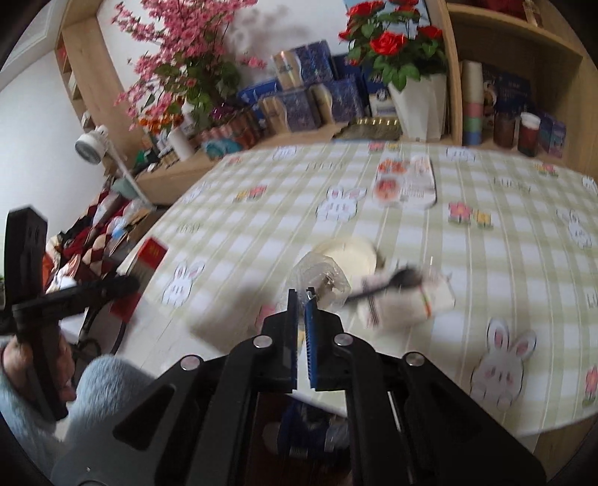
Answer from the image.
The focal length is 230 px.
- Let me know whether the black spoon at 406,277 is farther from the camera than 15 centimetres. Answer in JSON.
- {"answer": true}
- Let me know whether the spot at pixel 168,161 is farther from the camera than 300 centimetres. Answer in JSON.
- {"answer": false}
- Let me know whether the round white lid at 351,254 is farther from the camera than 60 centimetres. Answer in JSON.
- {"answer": false}
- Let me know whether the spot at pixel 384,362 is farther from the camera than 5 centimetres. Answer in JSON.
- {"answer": true}
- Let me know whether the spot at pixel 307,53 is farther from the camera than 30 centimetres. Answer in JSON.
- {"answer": true}
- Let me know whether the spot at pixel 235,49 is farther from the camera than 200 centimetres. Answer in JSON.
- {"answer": false}
